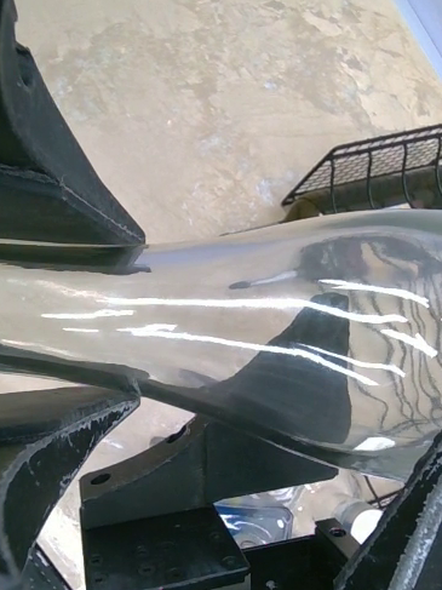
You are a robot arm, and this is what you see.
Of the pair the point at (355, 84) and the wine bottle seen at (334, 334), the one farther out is the point at (355, 84).
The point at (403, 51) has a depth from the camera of 67.8cm.
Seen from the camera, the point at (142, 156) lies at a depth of 58.6cm.
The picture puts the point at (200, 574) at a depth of 14.7cm.
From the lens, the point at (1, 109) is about 5.6cm away.
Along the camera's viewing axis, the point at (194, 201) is 59.2cm out.
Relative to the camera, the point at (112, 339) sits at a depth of 13.8cm.
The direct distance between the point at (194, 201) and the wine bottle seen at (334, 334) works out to 47.0cm.
